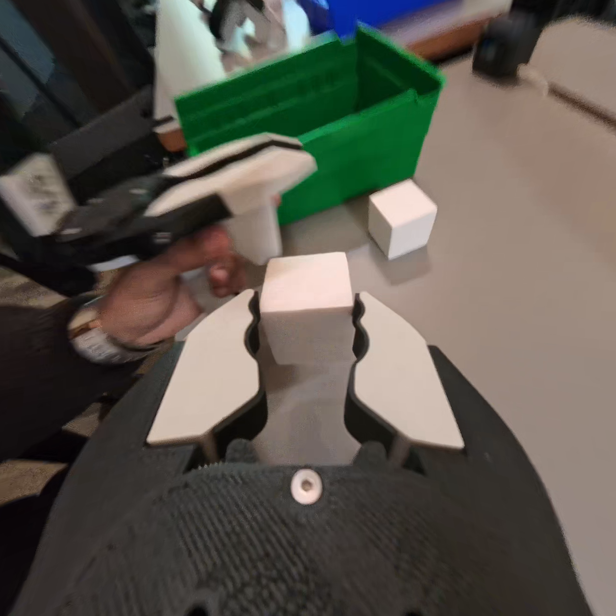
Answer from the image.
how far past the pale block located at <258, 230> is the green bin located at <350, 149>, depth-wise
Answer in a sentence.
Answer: Seen from the camera, the green bin located at <350, 149> lies further off than the pale block located at <258, 230> by about 12.2 cm.
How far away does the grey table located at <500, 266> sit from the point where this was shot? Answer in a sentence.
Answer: Measured from the camera, the grey table located at <500, 266> is 26.2 cm away.
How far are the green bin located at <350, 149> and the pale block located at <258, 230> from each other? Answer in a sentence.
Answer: The straight-line distance between the green bin located at <350, 149> and the pale block located at <258, 230> is 18.9 cm.
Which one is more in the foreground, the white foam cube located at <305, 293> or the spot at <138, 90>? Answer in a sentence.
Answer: Between the white foam cube located at <305, 293> and the spot at <138, 90>, the one more in the foreground is the white foam cube located at <305, 293>.
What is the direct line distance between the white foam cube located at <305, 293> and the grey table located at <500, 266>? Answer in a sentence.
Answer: The Euclidean distance from the white foam cube located at <305, 293> to the grey table located at <500, 266> measures 23.5 cm.
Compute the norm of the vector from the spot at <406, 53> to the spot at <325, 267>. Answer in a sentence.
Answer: Measured point to point, the spot at <406, 53> and the spot at <325, 267> are 31.6 cm apart.
